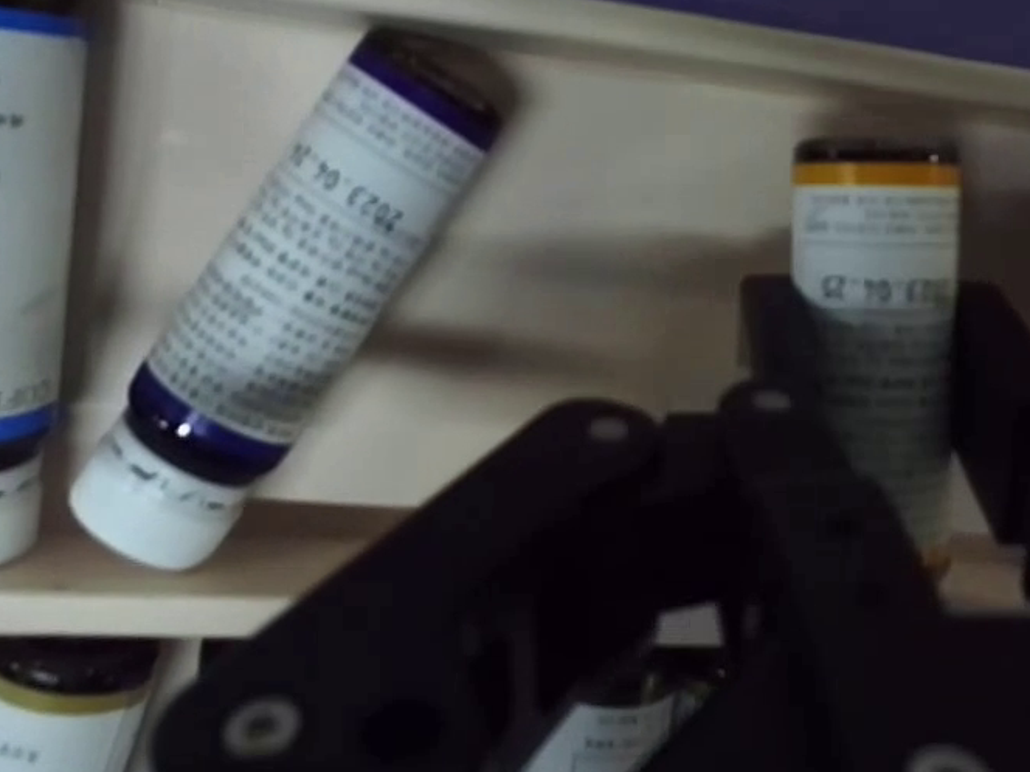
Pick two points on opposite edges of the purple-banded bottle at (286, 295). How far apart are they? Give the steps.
Physical span ≈ 2.3 cm
Opposite edges: (216, 248), (360, 345)
Apparent span = √((360 − 216)² + (345 − 248)²) = 174 px
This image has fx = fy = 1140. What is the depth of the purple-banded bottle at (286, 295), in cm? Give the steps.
Depth = focal length × physical span ÷ apparent span = 1140 × 2.3 ÷ 174 = 15.1 cm
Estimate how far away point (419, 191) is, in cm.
15.6
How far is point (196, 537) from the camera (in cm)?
15.8
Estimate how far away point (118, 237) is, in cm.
16.6
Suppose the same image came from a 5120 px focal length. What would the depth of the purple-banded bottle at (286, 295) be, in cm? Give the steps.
Depth = focal length × physical span ÷ apparent span = 5120 × 2.3 ÷ 174 = 67.7 cm
